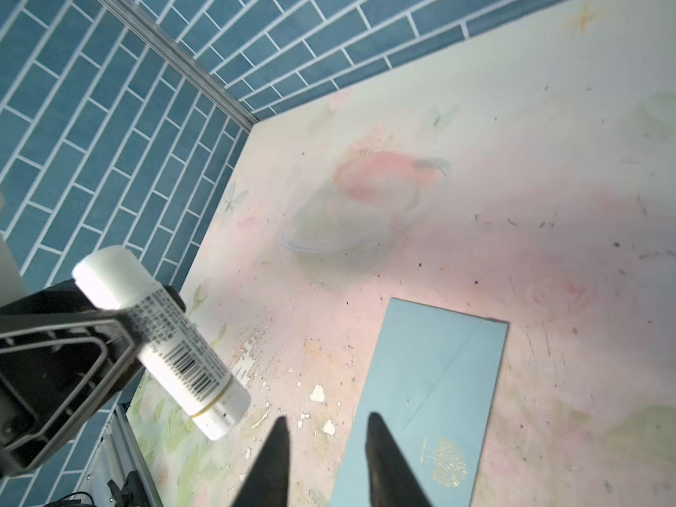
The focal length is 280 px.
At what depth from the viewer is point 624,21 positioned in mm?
282

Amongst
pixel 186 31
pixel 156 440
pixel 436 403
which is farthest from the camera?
pixel 186 31

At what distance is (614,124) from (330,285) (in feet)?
0.987

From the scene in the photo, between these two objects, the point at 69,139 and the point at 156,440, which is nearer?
the point at 156,440

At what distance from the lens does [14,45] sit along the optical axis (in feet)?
1.580

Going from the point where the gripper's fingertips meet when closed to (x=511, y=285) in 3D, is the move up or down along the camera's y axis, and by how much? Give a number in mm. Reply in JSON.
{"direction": "up", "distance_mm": 29}

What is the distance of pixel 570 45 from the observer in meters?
0.305

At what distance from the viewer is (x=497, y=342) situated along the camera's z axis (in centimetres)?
23.6

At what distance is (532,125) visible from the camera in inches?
11.59

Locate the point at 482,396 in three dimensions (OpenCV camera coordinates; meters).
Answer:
(0.113, 0.106, 0.227)

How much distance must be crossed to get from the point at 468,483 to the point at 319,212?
34.3 centimetres

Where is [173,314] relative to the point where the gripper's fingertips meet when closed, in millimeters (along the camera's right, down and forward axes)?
(-69, -28, 33)

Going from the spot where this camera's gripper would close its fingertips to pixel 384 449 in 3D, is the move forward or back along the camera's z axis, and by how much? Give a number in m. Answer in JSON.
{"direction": "back", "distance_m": 0.017}

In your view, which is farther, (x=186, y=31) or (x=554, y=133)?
(x=186, y=31)

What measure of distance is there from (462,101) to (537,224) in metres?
0.182

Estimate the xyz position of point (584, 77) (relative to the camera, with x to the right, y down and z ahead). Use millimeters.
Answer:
(228, -153, 284)

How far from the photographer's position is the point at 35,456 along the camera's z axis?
11.5cm

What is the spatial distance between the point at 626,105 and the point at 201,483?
0.605 m

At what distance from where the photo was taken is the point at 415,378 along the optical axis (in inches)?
10.32

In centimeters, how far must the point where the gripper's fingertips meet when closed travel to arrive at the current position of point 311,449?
24.8

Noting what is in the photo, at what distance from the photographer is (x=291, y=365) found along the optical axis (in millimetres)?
357

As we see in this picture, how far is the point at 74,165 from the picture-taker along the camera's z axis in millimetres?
545

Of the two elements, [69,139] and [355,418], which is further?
[69,139]

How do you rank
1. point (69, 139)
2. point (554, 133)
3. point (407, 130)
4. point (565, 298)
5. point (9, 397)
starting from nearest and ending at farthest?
point (9, 397)
point (565, 298)
point (554, 133)
point (407, 130)
point (69, 139)

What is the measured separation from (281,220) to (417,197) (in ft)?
0.817

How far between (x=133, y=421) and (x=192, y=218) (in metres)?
0.440

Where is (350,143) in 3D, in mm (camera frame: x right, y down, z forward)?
(19, -162, 462)
